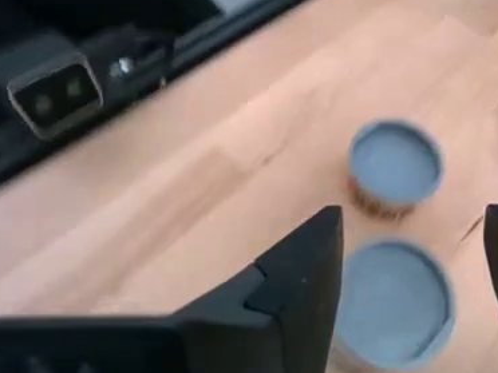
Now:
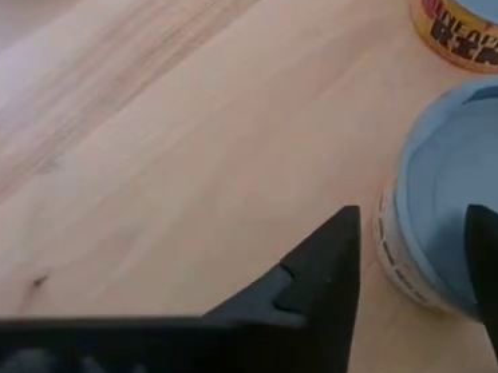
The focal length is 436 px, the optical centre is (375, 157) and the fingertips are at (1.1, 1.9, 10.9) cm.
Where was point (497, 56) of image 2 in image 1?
[392, 215]
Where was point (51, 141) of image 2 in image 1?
[118, 274]
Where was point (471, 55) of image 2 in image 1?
[378, 214]
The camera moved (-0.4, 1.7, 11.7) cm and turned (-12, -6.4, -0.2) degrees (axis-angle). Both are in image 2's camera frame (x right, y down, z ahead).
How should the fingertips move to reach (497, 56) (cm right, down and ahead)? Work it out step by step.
In image 1: (392, 215)
Lens distortion: small
Corrected for the turn = (392, 215) rotated by (12, 6.4, 0.2) degrees = (441, 123)
Shift in y = 123 - 56 = 67 px
Pixels from centre = 123 - 157 = -34 px
Depth = (focal length * move down - pixels from centre * move ahead) / shift = (436 * 1.7 - (-34) * 11.7) / 67 = (741.2 - (-397.8)) / 67 = 1139 / 67 = 17.0 cm
Right of the camera = (x - centre x) * depth / focal length = (497 - 375) * 17.0 / 436 = 4.8 cm
Down from the camera = (y - centre y) * depth / focal length = (56 - 157) * 17.0 / 436 = -3.9 cm
From the fingertips = (right, down, depth) - fingertips = (4.8, -3.9, 17.0) - (1.1, 1.9, 10.9) = (3.7, -5.8, 6.1) cm
Would the fingertips close on that exact spot? no
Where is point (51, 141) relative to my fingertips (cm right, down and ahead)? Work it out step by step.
In image 1: (118, 274)
Lens distortion: small
Corrected for the turn = (118, 274) rotated by (12, 6.4, 0.2) degrees = (186, 175)
Shift in x = 186 - 51 = 135 px
Pixels from centre = 186 - 375 = -189 px
Depth = (focal length * move right - pixels from centre * move ahead) / shift = (436 * (-0.4) - (-189) * 11.7) / 135 = (-174.4 - (-2211.3)) / 135 = 2036.9 / 135 = 15.1 cm
Right of the camera = (x - centre x) * depth / focal length = (51 - 375) * 15.1 / 436 = -11.2 cm
Down from the camera = (y - centre y) * depth / focal length = (141 - 157) * 15.1 / 436 = -0.6 cm
From the fingertips = (right, down, depth) - fingertips = (-11.2, -0.6, 15.1) - (1.1, 1.9, 10.9) = (-12.3, -2.5, 4.2) cm
Would the fingertips close on that exact spot? no
